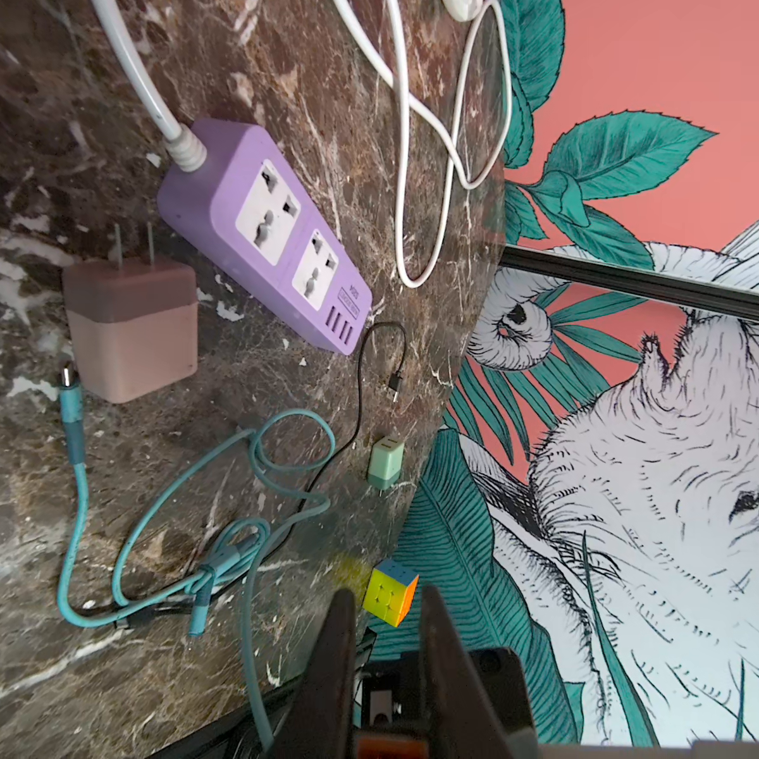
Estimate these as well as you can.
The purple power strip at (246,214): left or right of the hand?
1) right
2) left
2)
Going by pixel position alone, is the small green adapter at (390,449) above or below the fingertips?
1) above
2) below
1)
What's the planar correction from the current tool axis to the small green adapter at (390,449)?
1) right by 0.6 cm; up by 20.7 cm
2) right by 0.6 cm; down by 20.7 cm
2)
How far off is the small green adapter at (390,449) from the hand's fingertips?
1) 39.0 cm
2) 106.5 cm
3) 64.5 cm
1)
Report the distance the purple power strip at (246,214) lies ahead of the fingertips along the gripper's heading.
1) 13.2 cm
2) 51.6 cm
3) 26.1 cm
1)
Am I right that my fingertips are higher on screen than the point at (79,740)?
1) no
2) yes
2)
